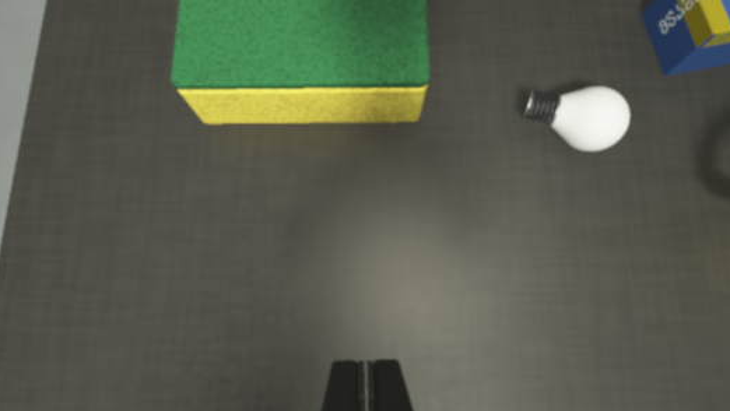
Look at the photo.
Operator: Find the distance between the bulb at x=581, y=116 and the box at x=725, y=16.
Robot: About 76 millimeters
Operator: Which one is closer up, the bulb at x=581, y=116 or the spot at x=620, y=78?
Robot: The bulb at x=581, y=116
Operator: what is distance of the box at x=725, y=16 to the camera
Robot: About 208 millimeters
Operator: Looking at this photo, what's the depth of the sponge at x=302, y=44?
Robot: About 201 millimeters
Operator: how far away is the spot at x=423, y=401 from the camera in this shot
Robot: About 200 millimeters
Operator: is the spot at x=687, y=256 further away than 500 millimeters from cam
Robot: No
Operator: Please estimate how far the sponge at x=302, y=44 lies from the spot at x=674, y=323.
Robot: About 207 millimeters
